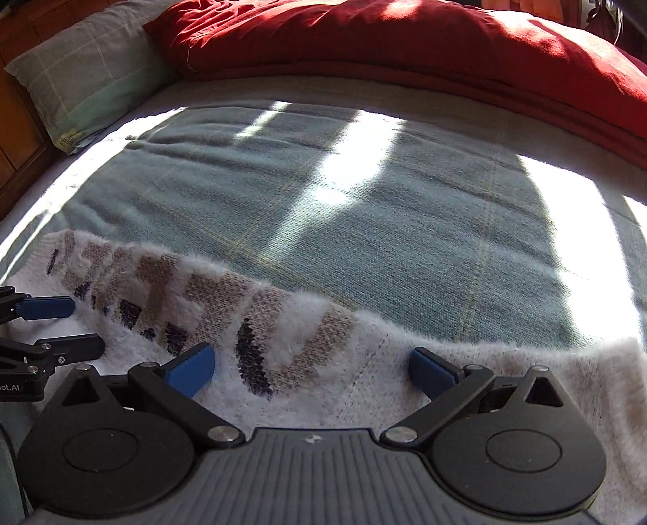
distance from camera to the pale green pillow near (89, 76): 17.8 in.
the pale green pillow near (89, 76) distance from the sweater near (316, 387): 32.5 in.
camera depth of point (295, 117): 13.6 in.
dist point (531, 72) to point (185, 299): 18.1 in.
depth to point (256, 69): 18.7 in.
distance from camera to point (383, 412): 5.0 in.
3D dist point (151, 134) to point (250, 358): 18.3 in.
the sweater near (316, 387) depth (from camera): 5.4 in.
